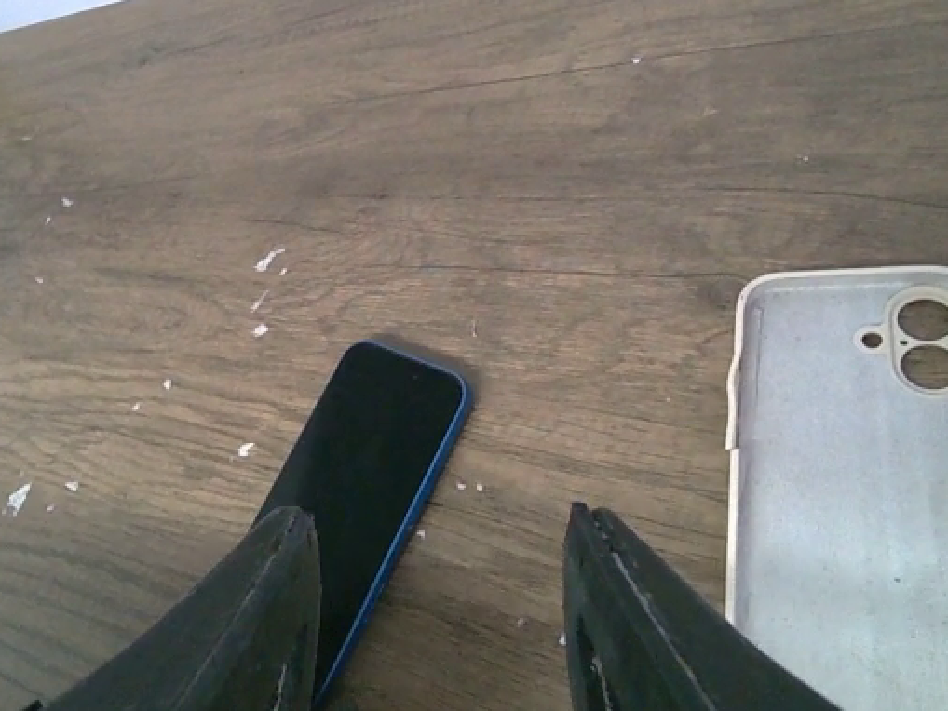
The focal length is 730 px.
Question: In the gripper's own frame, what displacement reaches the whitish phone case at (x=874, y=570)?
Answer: 5.2 inches to the right, 3.8 inches down, 3.6 inches forward

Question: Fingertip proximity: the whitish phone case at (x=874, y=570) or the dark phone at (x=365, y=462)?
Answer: the whitish phone case

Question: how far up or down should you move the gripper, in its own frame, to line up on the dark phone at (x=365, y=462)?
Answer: 5.0 inches down

